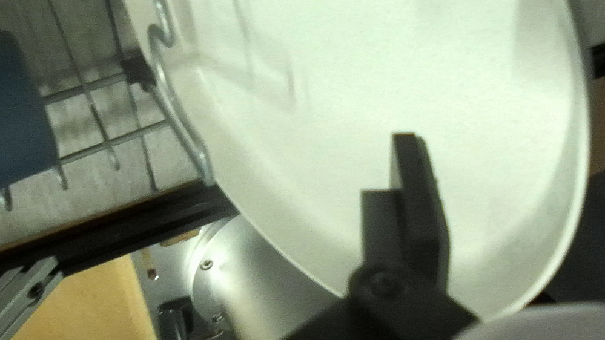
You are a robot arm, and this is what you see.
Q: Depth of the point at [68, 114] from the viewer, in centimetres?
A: The depth is 36.8 centimetres.
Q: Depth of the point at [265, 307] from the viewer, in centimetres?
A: The depth is 43.2 centimetres.
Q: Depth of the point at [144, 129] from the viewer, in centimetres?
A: The depth is 39.0 centimetres.
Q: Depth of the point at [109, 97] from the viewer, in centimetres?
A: The depth is 37.3 centimetres.
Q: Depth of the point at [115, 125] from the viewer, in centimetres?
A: The depth is 38.4 centimetres.
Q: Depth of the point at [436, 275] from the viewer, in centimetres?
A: The depth is 11.4 centimetres.
